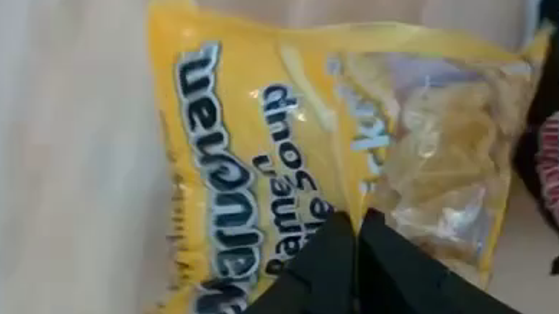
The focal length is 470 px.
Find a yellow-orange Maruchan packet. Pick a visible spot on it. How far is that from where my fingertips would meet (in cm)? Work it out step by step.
Where the fingertips would meet: at (351, 236), depth: about 11.0 cm
Yellow-orange Maruchan packet: at (311, 114), depth: about 11.3 cm
Forward = object depth - fingertip depth = 11.3 - 11.0 = 0.3 cm
Right of the fingertips: about -0.9 cm
Down from the fingertips: about -2.9 cm
Total distance = sqrt(forward^2 + right^2 + down^2) = sqrt(0.3^2 + (-0.9)^2 + (-2.9)^2) = 3.1 cm
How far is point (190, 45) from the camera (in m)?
0.118
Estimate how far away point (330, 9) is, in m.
0.161
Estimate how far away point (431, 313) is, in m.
0.062
